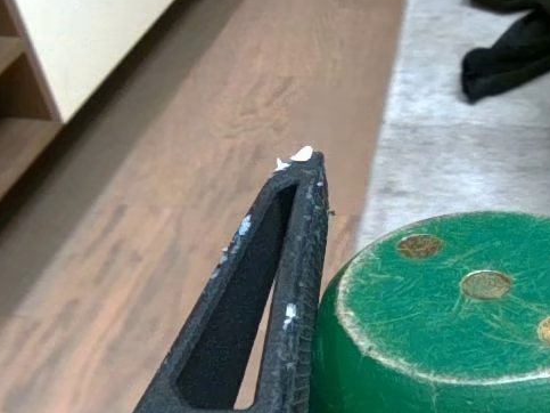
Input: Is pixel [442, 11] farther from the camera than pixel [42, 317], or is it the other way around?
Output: pixel [442, 11]
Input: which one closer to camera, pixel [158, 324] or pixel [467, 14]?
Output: pixel [158, 324]
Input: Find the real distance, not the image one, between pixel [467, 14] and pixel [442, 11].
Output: 0.06 metres
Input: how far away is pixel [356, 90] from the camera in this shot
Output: 1.42 metres
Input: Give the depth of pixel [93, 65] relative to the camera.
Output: 1.31 metres
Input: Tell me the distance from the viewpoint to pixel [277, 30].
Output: 1.65 metres
